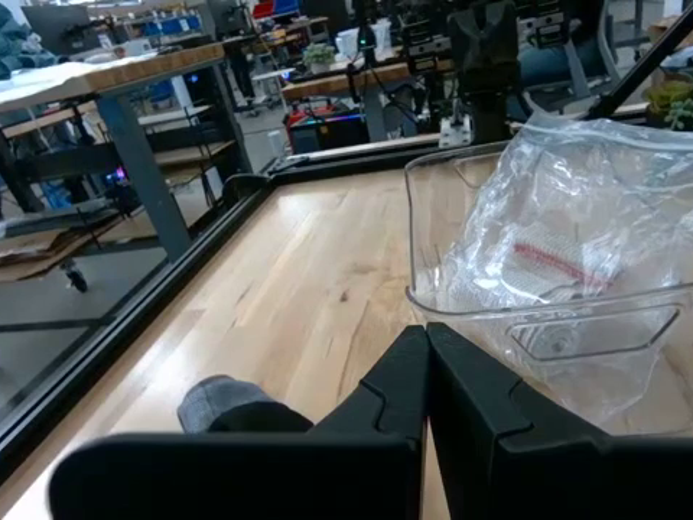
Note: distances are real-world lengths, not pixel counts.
The distance of the spot at (x=172, y=120) from the spot at (x=136, y=387) is about one hundred eighty-three centimetres.
The distance of the spot at (x=647, y=347) from the spot at (x=474, y=367) is about twenty-one centimetres.
The distance of the spot at (x=9, y=132) from the spot at (x=477, y=384) is about two hundred seventy-six centimetres.
By my estimate, the spot at (x=9, y=132) is two hundred twenty-seven centimetres from the camera.
The depth of the spot at (x=162, y=416) minus the depth of the spot at (x=477, y=384) comes out to thirty centimetres.
